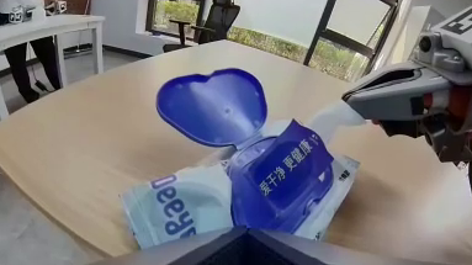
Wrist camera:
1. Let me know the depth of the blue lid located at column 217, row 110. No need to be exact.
approx. 16 cm
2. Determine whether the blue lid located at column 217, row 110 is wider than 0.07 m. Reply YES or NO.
YES
